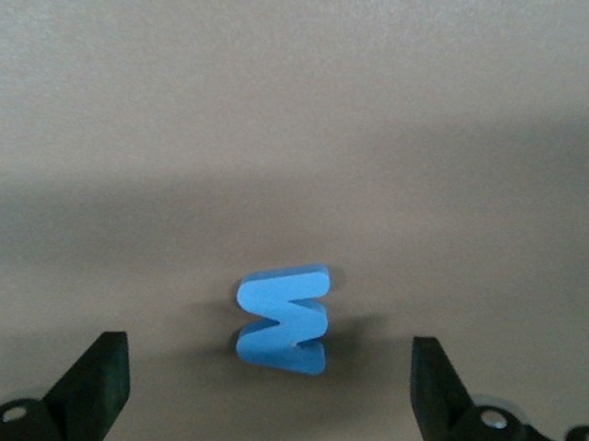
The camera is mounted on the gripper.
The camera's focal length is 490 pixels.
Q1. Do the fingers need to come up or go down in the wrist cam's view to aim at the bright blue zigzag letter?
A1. Up.

